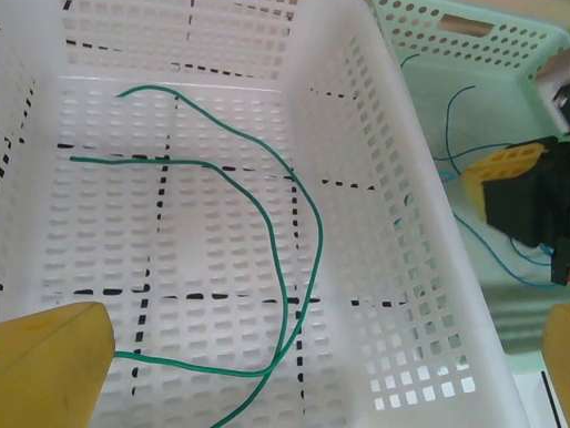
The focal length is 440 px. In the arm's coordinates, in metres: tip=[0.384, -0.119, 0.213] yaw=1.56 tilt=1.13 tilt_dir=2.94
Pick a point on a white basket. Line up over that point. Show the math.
White basket: pixel (83, 14)
Going straight down, the gripper lands at: (197, 421)
Error right in the image ~ -0.128 m
Error up in the image ~ 0.242 m
Image right, in the arm's axes = (cos(yaw), sin(yaw)) = (cos(1.56), sin(1.56)) = (0.011, 1.000)
Image up, in the arm's axes = (-sin(yaw), cos(yaw)) = (-1.000, 0.011)
Move = error right * image right + error up * image up = -0.128 * (0.011, 1.000) + 0.242 * (-1.000, 0.011) = (-0.243, -0.125) m
Goal = tip + move = (0.384, -0.119) + (-0.243, -0.125) = (0.141, -0.244) m
Length of the move = sqrt((-0.243)**2 + (-0.125)**2) = 0.273 m
Lined up to begin with (within 0.02 m)? 0.273 >= 0.02, so no
